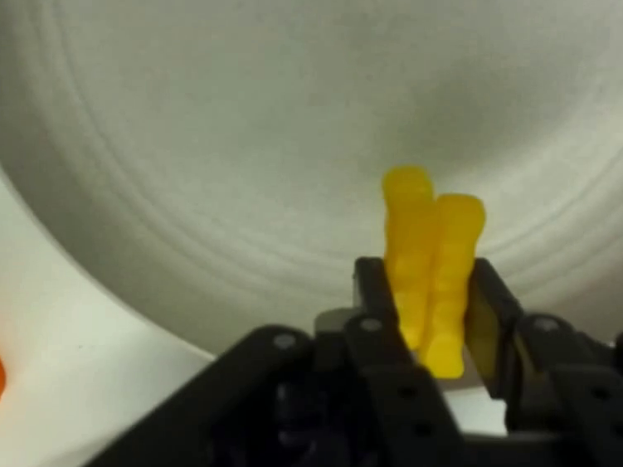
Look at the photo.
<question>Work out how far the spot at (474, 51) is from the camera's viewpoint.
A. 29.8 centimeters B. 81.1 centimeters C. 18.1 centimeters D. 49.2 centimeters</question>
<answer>C</answer>
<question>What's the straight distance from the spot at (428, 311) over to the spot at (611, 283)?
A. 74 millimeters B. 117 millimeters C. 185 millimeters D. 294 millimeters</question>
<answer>A</answer>
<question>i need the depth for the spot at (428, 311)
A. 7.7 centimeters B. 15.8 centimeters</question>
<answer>B</answer>
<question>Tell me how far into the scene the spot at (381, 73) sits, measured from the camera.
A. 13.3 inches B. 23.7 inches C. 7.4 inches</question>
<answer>C</answer>
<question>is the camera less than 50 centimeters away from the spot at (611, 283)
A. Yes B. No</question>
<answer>A</answer>
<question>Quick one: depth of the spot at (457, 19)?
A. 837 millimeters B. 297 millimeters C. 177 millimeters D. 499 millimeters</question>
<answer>C</answer>
